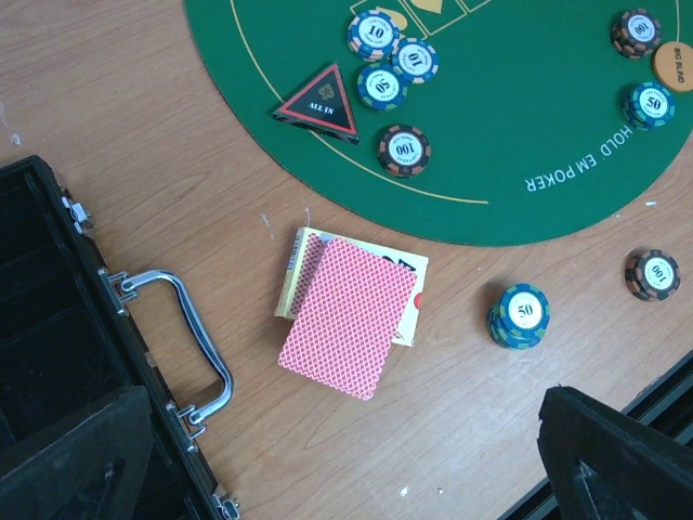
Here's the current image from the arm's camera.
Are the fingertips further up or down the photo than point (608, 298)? down
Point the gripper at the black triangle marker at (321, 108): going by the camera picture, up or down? up
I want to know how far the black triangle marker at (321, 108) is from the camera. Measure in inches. approx. 13 in
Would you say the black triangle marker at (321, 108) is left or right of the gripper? left
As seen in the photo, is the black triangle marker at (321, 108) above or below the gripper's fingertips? above
